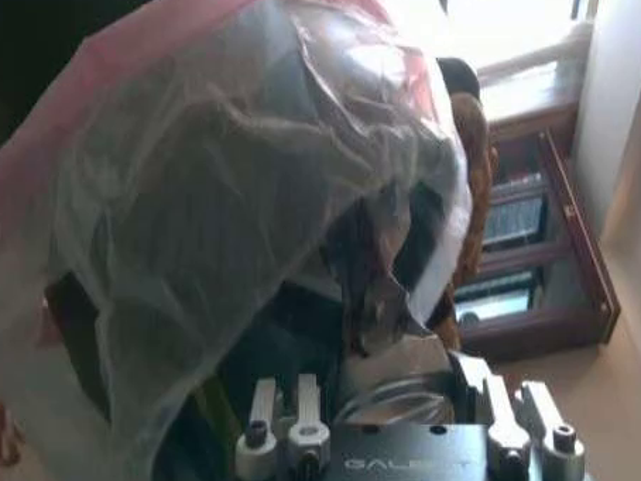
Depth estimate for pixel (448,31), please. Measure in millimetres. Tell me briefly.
Looking through the camera, pixel (448,31) is about 3773 mm away.

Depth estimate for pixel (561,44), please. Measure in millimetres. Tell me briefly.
Looking through the camera, pixel (561,44) is about 3746 mm away.

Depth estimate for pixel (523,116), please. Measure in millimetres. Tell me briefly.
Looking through the camera, pixel (523,116) is about 4076 mm away.

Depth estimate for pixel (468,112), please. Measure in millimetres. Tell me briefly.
Looking through the camera, pixel (468,112) is about 1845 mm away.

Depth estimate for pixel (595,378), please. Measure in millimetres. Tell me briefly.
Looking through the camera, pixel (595,378) is about 3359 mm away.

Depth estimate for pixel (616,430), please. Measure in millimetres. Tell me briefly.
Looking through the camera, pixel (616,430) is about 3170 mm away.

